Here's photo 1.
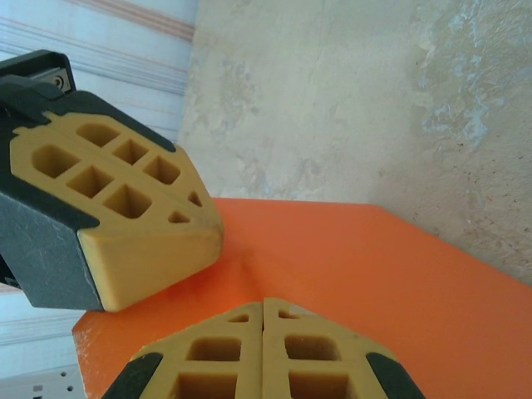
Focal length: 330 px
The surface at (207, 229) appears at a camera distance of 3.9 inches.
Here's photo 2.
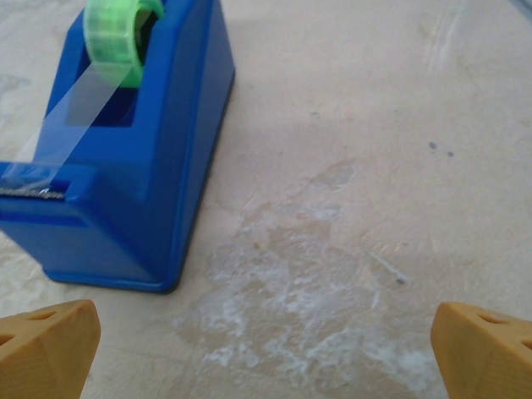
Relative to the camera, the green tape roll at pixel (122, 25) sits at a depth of 5.1 inches.
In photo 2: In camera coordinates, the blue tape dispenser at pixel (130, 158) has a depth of 4.8 inches.
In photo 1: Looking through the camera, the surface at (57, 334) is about 26.0 inches away.
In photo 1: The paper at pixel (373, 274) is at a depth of 5.3 inches.
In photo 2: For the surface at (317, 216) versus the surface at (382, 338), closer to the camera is the surface at (382, 338).
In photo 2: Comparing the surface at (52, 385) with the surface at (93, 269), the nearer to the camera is the surface at (52, 385).
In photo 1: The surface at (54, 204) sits 3.2 inches from the camera.
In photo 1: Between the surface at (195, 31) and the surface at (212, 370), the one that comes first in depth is the surface at (212, 370).
